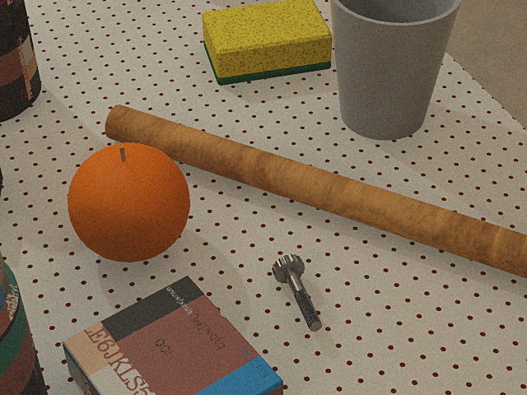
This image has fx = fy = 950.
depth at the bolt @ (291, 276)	0.554m
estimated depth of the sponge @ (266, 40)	0.700m
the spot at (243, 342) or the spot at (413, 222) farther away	the spot at (413, 222)
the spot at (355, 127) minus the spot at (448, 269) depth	0.092m
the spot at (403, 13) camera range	0.667m
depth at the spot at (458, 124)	0.677m
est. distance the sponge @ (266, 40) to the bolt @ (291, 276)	0.218m
